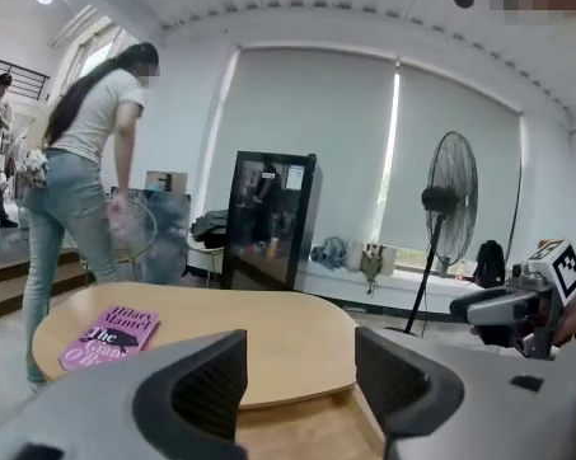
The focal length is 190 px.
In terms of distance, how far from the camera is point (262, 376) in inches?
14.46

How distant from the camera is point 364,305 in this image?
1568 millimetres

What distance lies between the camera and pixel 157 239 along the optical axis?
1.393 meters

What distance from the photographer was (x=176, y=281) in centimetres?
167.0

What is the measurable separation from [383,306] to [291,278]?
3.862ft

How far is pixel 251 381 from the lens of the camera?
0.349m

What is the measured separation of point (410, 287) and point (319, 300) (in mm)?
1194

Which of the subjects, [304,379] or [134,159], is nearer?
[304,379]

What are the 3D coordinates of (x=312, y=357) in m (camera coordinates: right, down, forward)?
(0.061, 0.340, 0.449)

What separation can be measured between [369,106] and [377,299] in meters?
1.870

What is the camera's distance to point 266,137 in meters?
1.828

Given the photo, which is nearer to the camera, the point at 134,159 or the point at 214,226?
the point at 214,226

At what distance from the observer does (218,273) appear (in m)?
1.788

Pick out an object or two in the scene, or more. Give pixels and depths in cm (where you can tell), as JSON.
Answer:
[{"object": "drawer", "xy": [294, 449]}, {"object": "black cabinet", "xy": [270, 219], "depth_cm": 87.2}]

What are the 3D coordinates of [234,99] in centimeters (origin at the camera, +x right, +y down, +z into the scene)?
(-59.1, -141.3, 184.2)

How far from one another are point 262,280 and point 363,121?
174.1cm

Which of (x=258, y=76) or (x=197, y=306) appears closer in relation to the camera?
(x=197, y=306)

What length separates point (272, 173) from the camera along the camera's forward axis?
2.799 feet
